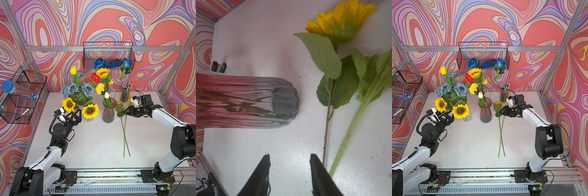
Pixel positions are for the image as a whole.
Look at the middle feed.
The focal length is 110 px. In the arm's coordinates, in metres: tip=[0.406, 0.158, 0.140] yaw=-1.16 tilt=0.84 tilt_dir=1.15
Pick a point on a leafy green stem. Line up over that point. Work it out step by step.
Leafy green stem: at (365, 103)
Where the gripper would land: (334, 135)
Error right in the image: about 0.051 m
Error up in the image: about 0.051 m
Image right, in the arm's axes = (cos(yaw), sin(yaw)) = (cos(-1.16), sin(-1.16)) = (0.399, -0.917)
Image up, in the arm's axes = (-sin(yaw), cos(yaw)) = (0.917, 0.399)
Move = error right * image right + error up * image up = 0.051 * (0.399, -0.917) + 0.051 * (0.917, 0.399) = (0.067, -0.026) m
New position = tip + move = (0.406, 0.158) + (0.067, -0.026) = (0.473, 0.132) m
Distance to move = sqrt(0.067^2 + (-0.026)^2) = 0.072 m
Already lined up (within 0.02 m)? 0.072 >= 0.02, so no
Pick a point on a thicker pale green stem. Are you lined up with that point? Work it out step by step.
Thicker pale green stem: at (351, 125)
Where the gripper would land: (334, 135)
Error right in the image: about 0.029 m
Error up in the image: about 0.019 m
Image right, in the arm's axes = (cos(yaw), sin(yaw)) = (cos(-1.16), sin(-1.16)) = (0.399, -0.917)
Image up, in the arm's axes = (-sin(yaw), cos(yaw)) = (0.917, 0.399)
Move = error right * image right + error up * image up = 0.029 * (0.399, -0.917) + 0.019 * (0.917, 0.399) = (0.029, -0.019) m
New position = tip + move = (0.406, 0.158) + (0.029, -0.019) = (0.435, 0.139) m
Distance to move = sqrt(0.029^2 + (-0.019)^2) = 0.035 m
Lined up (within 0.02 m)? 0.035 >= 0.02, so no
